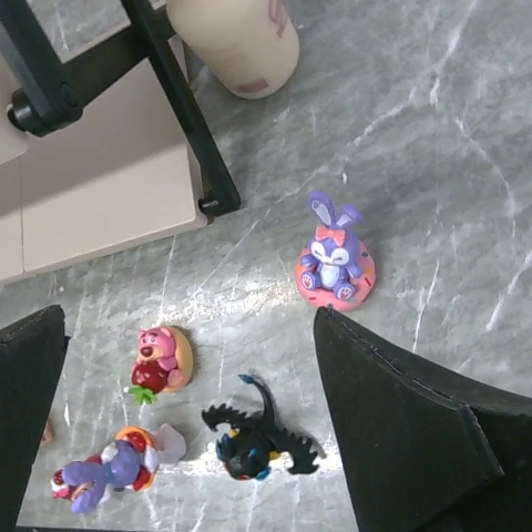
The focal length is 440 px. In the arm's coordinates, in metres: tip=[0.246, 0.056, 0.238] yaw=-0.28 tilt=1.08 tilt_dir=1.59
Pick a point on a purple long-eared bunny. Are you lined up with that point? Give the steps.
Purple long-eared bunny: pixel (330, 263)
Where the gripper would land if lowered straight down: (342, 319)
Offset right in the image ≈ 0.002 m
Offset up in the image ≈ 0.041 m
Image right, in the arm's axes = (cos(yaw), sin(yaw)) = (cos(-0.28), sin(-0.28)) = (0.961, -0.276)
Image up, in the arm's axes = (-sin(yaw), cos(yaw)) = (0.276, 0.961)
Move = offset right × image right + offset up × image up = 0.002 × (0.961, -0.276) + 0.041 × (0.276, 0.961) = (0.013, 0.039) m
Target = tip + move = (0.246, 0.056) + (0.013, 0.039) = (0.259, 0.095) m
Distance to move = √(0.013² + 0.039²) = 0.041 m
Lined up (within 0.02 m)? 0.041 ≥ 0.02, so no
